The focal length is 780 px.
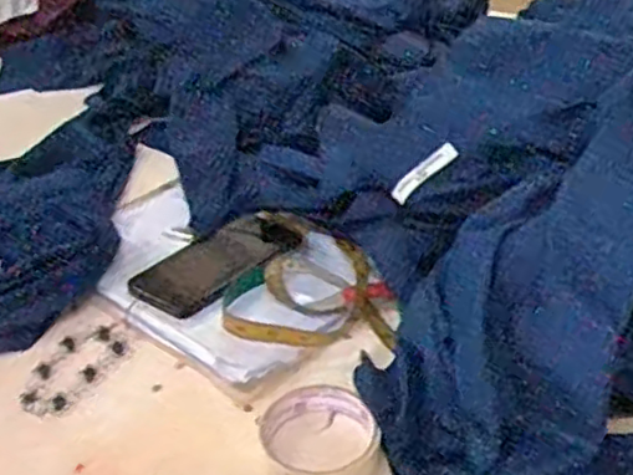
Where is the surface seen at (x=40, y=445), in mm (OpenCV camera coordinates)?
(-202, 152, 562)

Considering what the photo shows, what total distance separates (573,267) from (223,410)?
27.6 centimetres

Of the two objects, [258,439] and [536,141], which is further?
[536,141]

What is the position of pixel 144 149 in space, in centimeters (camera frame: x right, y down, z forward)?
(-20.7, -10.6, 93.0)

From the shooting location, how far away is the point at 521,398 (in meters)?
0.54

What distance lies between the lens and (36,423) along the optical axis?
0.58 metres

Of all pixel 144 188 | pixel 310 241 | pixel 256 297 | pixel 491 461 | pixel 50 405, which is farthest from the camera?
pixel 144 188

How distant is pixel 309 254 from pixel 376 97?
228 millimetres

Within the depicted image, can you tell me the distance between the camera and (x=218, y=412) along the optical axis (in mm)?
583

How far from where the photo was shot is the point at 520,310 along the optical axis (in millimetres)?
566

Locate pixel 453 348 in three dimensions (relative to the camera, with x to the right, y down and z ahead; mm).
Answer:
(99, 81, 571)

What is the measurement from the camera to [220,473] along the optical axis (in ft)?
1.79

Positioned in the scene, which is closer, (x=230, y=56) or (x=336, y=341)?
(x=336, y=341)

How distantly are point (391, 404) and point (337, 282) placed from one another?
147mm

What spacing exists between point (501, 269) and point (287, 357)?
177 millimetres

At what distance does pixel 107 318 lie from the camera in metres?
0.67

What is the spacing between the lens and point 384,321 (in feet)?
2.13

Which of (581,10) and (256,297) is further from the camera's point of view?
(581,10)

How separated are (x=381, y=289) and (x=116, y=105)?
501mm

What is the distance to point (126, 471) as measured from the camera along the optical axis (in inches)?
21.55

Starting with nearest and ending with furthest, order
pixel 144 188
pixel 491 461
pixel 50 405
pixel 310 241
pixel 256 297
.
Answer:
pixel 491 461, pixel 50 405, pixel 256 297, pixel 310 241, pixel 144 188

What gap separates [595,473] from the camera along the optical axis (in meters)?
0.51

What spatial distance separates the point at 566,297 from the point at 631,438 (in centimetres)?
10.2
